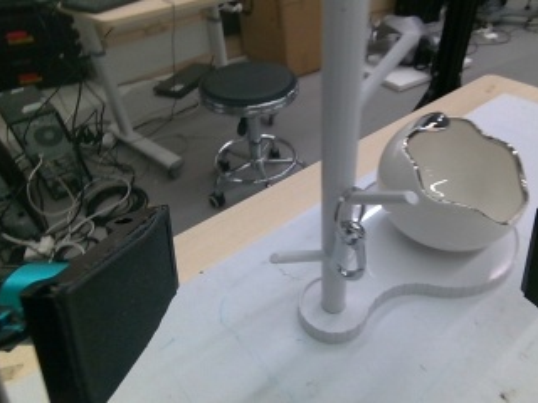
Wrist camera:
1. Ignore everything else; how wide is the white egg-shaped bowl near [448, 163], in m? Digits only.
0.125
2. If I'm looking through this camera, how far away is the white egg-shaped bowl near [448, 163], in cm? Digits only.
37.1
